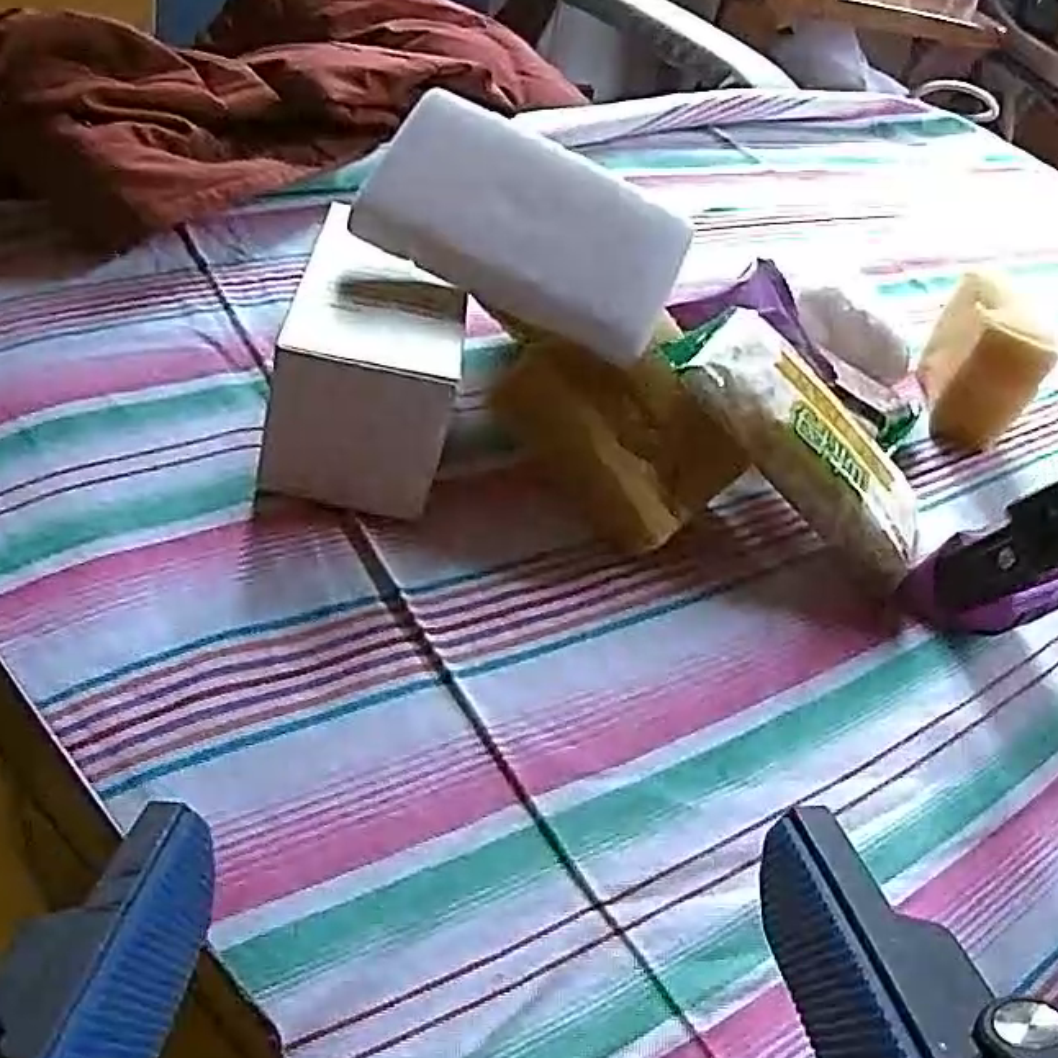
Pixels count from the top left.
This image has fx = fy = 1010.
> Give the depth of the white block at x=366, y=377 relative to the camera. Give it in mm.
261 mm
> Could you tell me whether the white block at x=366, y=377 would fit into a gap 90 mm wide?
Yes
